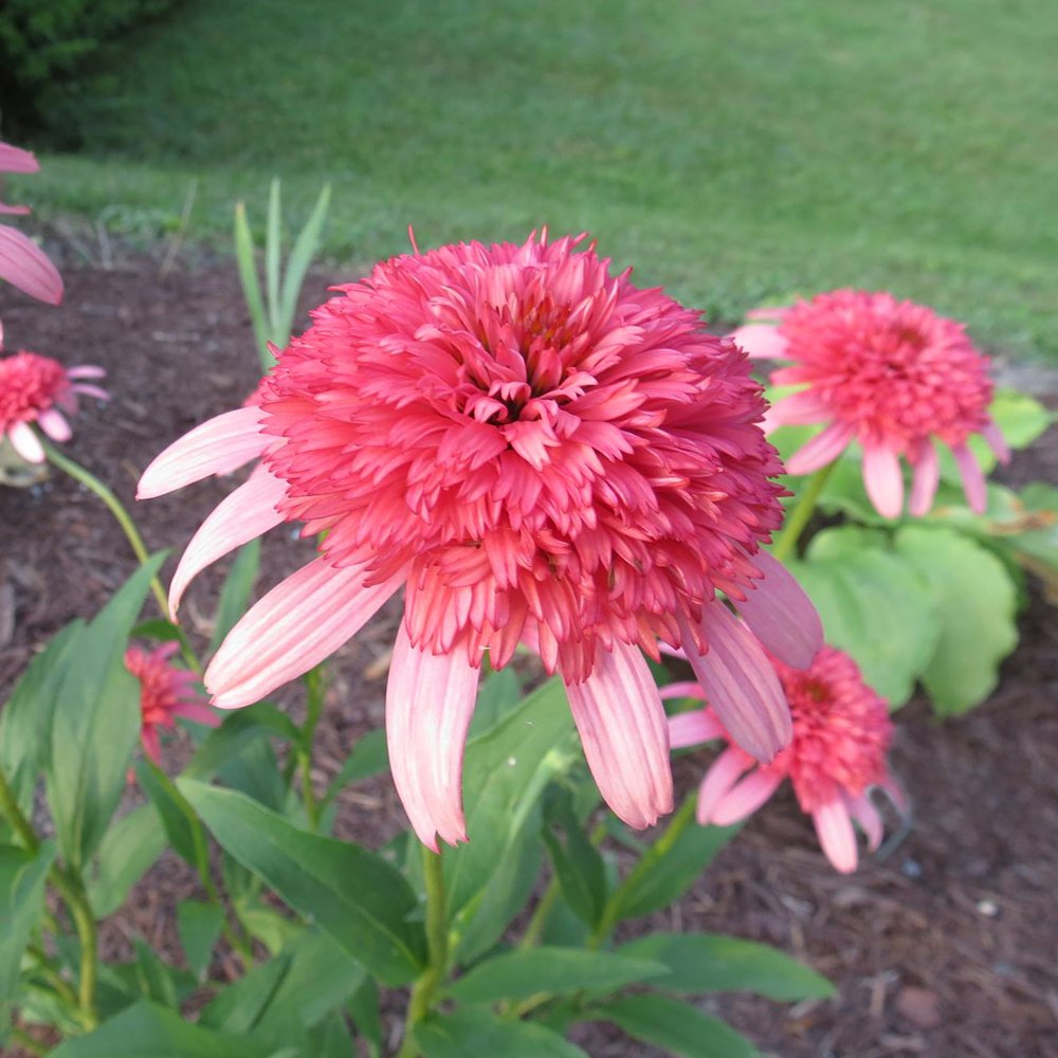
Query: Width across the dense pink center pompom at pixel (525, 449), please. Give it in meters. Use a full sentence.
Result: The dense pink center pompom at pixel (525, 449) has a width of 0.055 m.
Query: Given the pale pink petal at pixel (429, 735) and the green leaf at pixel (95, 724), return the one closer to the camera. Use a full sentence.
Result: Between the pale pink petal at pixel (429, 735) and the green leaf at pixel (95, 724), the one that comes first in depth is the pale pink petal.
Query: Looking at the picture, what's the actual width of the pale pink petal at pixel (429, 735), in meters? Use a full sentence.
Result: The pale pink petal at pixel (429, 735) measures 0.010 m across.
